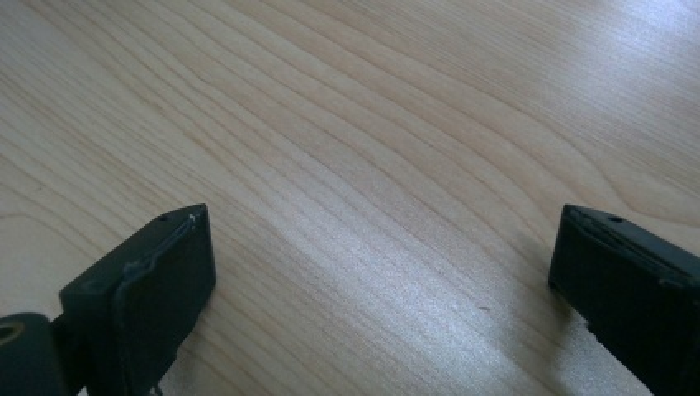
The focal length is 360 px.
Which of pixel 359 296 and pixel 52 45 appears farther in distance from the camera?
pixel 52 45

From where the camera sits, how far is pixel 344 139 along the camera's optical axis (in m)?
0.120

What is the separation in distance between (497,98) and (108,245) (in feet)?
0.444

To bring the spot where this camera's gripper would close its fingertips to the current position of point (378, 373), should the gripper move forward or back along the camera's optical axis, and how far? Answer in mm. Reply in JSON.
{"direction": "back", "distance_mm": 23}

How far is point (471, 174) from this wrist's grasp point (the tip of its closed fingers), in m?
0.034

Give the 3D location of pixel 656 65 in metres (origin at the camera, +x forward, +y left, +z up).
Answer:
(0.134, -0.116, 0.050)

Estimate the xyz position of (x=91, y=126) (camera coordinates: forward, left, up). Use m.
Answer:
(0.124, 0.090, 0.025)

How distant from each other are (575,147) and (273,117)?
0.335 feet

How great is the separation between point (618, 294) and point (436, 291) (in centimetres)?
4.0

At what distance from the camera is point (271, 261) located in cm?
10.2

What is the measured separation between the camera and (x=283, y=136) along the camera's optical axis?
0.121 m

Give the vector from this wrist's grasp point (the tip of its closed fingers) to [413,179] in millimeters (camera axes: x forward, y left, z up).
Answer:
(1, -11, 14)

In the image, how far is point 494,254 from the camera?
0.335 ft

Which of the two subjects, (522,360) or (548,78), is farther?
(548,78)

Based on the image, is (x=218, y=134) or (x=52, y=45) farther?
(x=52, y=45)

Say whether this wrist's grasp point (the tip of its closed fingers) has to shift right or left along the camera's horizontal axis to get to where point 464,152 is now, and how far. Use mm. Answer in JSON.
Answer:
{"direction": "right", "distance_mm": 29}

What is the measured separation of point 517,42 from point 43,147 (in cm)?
17.6

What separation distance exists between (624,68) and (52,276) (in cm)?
20.3

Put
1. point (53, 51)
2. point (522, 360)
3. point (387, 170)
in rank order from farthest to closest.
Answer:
point (53, 51), point (387, 170), point (522, 360)

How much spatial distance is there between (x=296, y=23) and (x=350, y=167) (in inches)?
2.84

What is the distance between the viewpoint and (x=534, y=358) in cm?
9.0

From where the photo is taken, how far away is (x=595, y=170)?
0.114 m

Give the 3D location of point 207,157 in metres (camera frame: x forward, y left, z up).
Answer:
(0.118, 0.046, 0.014)

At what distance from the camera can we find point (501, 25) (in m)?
0.144

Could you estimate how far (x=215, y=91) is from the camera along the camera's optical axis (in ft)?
0.427

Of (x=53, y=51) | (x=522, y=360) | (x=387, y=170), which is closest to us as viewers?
(x=522, y=360)

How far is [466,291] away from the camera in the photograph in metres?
0.098
